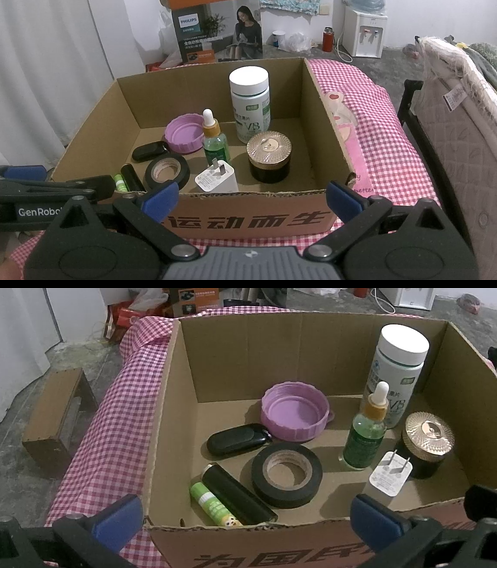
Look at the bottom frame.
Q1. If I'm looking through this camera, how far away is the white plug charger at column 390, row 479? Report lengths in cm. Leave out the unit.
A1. 24.9

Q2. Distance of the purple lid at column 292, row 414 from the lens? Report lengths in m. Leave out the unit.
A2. 0.363

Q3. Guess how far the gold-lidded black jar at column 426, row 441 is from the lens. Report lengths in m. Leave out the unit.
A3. 0.283

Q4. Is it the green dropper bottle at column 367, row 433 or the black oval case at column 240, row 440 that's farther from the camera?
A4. black oval case

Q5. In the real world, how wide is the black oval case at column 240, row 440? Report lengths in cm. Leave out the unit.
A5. 2.9

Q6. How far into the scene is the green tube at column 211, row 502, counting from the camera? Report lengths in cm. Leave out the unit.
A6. 27.9

